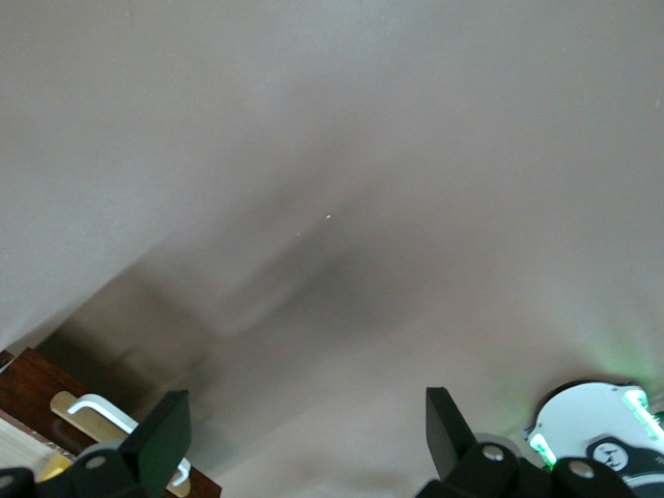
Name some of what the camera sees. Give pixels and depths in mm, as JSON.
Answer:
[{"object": "handle", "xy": [105, 406], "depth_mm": 456}]

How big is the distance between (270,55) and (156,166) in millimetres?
185

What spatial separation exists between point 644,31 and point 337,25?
0.316 meters

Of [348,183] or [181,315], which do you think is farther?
[181,315]

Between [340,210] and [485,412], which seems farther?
[485,412]

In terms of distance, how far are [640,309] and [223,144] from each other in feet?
1.981

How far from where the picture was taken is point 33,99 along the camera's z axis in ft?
1.440

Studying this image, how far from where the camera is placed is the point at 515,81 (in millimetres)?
431

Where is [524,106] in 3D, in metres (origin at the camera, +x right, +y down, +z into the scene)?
(0.211, -0.160, 0.443)

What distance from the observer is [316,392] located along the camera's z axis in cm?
62.8

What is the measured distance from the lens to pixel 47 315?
56.3cm

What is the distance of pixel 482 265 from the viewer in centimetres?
53.0

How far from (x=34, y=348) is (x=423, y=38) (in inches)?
26.42

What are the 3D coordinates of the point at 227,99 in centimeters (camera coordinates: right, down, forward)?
(-11.7, -16.7, 44.0)

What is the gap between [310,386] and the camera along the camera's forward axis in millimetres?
621

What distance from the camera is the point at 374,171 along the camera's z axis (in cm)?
47.5

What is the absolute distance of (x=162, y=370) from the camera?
1.995 feet
